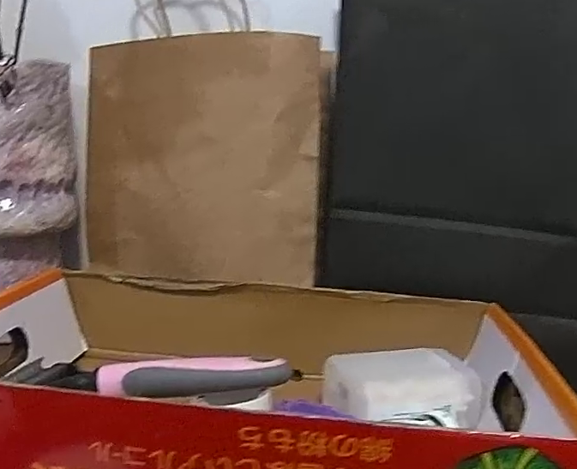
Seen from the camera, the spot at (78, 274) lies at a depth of 0.48 metres.
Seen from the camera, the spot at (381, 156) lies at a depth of 0.47 metres.
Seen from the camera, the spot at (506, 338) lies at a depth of 0.39 metres.
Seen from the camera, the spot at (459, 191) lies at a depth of 0.46 metres.
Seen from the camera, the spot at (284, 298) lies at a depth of 0.47 metres.
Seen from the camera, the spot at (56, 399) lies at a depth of 0.24 metres.
